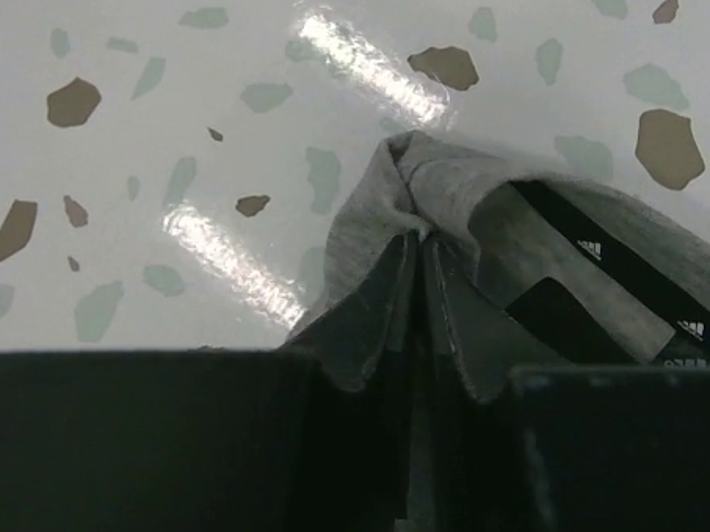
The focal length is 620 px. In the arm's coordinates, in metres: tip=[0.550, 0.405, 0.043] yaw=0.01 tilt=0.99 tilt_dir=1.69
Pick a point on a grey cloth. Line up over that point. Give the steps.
Grey cloth: pixel (422, 185)
Spot straight below the gripper: (428, 248)
Error right in the image ≈ 0.000 m
Error up in the image ≈ 0.016 m
Image right, in the arm's axes = (cos(yaw), sin(yaw)) = (cos(0.01), sin(0.01)) = (1.000, 0.010)
Image up, in the arm's axes = (-sin(yaw), cos(yaw)) = (-0.010, 1.000)
Move = error right · image right + error up · image up = 0.000 · (1.000, 0.010) + 0.016 · (-0.010, 1.000) = (0.000, 0.016) m
Goal = tip + move = (0.550, 0.405) + (0.000, 0.016) = (0.550, 0.421) m
Distance to move = √(0.000² + 0.016²) = 0.016 m
Already lined up (within 0.02 m)? 0.016 < 0.02, so yes
